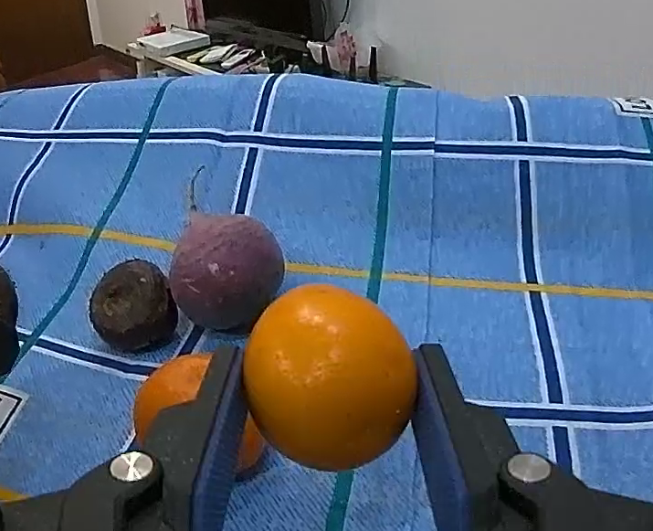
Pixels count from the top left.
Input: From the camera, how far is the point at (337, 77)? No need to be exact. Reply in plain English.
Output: The point at (337, 77) lies at roughly 1.51 meters from the camera.
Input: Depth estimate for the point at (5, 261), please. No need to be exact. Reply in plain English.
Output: The camera sees the point at (5, 261) at a depth of 0.30 meters.
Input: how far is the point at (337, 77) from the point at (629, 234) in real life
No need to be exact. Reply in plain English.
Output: The 3D distance between the point at (629, 234) and the point at (337, 77) comes to 1.36 meters.
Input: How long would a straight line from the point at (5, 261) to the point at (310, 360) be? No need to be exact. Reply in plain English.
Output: In the real scene, the point at (5, 261) and the point at (310, 360) are separated by 0.27 meters, point to point.
